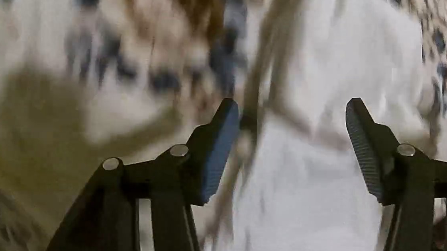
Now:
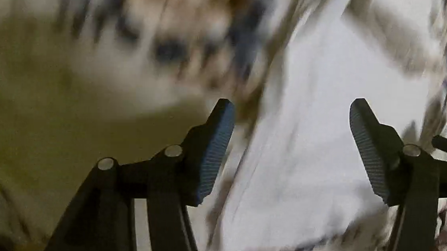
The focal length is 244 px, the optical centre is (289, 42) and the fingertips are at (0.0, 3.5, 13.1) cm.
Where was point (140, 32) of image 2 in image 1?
[136, 70]
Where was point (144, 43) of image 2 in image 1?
[141, 79]
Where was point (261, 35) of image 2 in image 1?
[238, 57]
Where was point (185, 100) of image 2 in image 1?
[181, 122]
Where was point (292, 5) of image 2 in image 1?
[265, 25]
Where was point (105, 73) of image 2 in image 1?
[111, 109]
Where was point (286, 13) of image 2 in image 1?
[260, 34]
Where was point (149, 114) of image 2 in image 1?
[153, 140]
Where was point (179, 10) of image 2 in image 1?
[165, 47]
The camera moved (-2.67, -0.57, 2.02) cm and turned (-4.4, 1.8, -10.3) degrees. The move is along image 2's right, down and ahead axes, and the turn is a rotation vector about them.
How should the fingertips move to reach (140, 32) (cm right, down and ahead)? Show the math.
In image 1: (136, 70)
Lens distortion: too large to triangulate
Estimated depth ≈ 12.5 cm
Right of the camera ≈ -8.8 cm
Down from the camera ≈ -0.6 cm
Offset = (right, down, depth) − fingertips = (-8.8, -0.6, 12.5) − (0.0, 3.5, 13.1) = (-8.8, -4.1, -0.6) cm
Is that point where the fingertips would close? no
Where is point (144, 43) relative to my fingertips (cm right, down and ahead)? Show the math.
In image 1: (141, 79)
Lens distortion: too large to triangulate
Estimated depth ≈ 12.6 cm
Right of the camera ≈ -8.6 cm
Down from the camera ≈ 0.1 cm
Offset = (right, down, depth) − fingertips = (-8.6, 0.1, 12.6) − (0.0, 3.5, 13.1) = (-8.6, -3.4, -0.5) cm
Is that point where the fingertips would close? no
